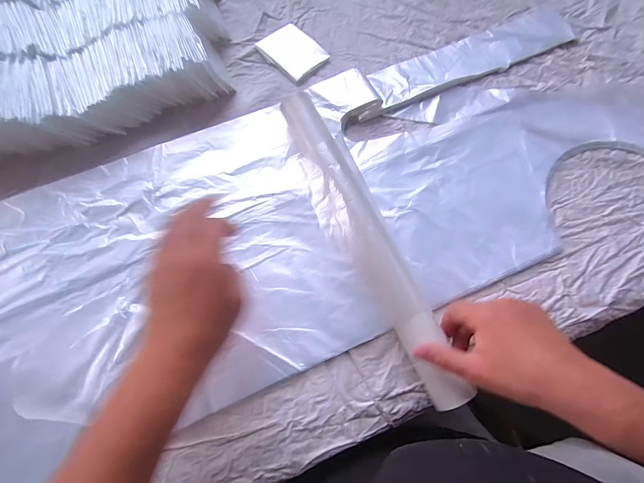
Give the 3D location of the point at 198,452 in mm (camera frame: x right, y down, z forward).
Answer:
(-113, 193, 304)

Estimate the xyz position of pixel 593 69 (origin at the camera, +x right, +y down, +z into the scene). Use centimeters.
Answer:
(36.3, -23.0, 44.4)

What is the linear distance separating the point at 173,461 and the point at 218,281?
18.8 cm

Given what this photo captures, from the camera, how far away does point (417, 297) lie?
32.3 cm

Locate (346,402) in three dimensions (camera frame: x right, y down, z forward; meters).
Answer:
(0.023, 0.155, 0.320)

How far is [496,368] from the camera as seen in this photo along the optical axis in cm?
25.4

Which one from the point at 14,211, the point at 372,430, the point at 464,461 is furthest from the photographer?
the point at 14,211

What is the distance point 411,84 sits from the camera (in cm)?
43.8

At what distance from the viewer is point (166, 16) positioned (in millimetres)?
405

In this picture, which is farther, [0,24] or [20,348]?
[0,24]

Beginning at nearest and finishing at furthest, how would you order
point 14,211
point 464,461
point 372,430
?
point 464,461, point 372,430, point 14,211

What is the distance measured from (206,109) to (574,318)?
0.495m

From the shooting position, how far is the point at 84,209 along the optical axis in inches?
14.73

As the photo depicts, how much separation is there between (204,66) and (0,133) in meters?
0.235

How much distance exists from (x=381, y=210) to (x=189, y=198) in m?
0.220

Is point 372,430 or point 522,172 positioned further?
point 522,172

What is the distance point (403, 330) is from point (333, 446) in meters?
0.127

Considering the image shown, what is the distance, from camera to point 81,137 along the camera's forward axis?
0.401 m

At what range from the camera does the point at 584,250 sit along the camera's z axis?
1.202 ft

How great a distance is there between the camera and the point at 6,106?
354mm

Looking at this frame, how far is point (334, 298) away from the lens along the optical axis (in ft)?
1.138

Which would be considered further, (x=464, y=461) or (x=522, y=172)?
(x=522, y=172)

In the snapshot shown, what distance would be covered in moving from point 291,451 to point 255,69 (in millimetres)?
459
